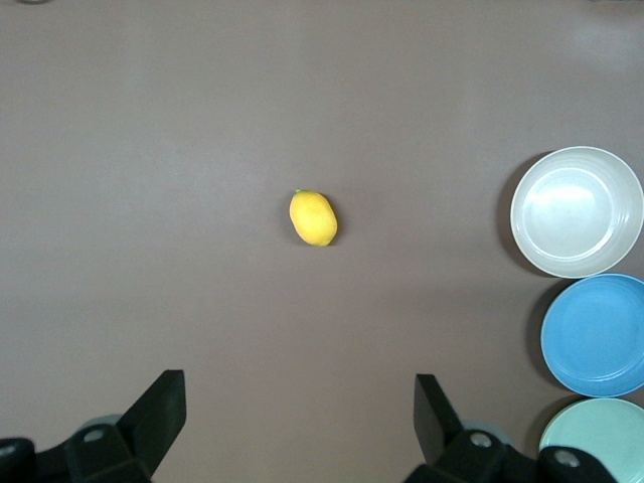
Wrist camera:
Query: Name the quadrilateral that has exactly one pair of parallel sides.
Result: A trapezoid (trapezium in British English)
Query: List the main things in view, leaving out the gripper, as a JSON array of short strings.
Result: ["yellow lemon", "white plate", "blue plate", "mint green plate"]
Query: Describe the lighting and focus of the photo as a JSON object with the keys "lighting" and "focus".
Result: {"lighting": "soft overhead light with some glare and gentle shadows", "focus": "mostly sharp"}
Query: Range to the mint green plate @ x=596, y=439?
Result: About 625 mm.
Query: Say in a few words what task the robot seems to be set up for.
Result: Probably putting the fruit on a plate
